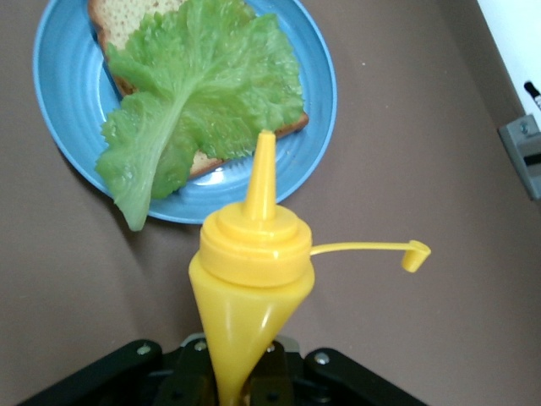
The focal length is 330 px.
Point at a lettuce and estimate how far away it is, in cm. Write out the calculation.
Pixel: (202, 94)
Edges: (139, 28), (227, 158)
Size in pixels = sqrt((227 - 139)**2 + (158 - 28)**2) = 157 px
Actual size ~ 9.8 cm
Distance = focal length * actual size / size in pixels = 330 * 9.8 / 157 = 20.6 cm
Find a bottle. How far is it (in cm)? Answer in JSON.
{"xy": [251, 271], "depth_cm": 9.8}
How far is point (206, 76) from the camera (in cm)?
20.1
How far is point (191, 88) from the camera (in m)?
0.20
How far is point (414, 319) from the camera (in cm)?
27.6
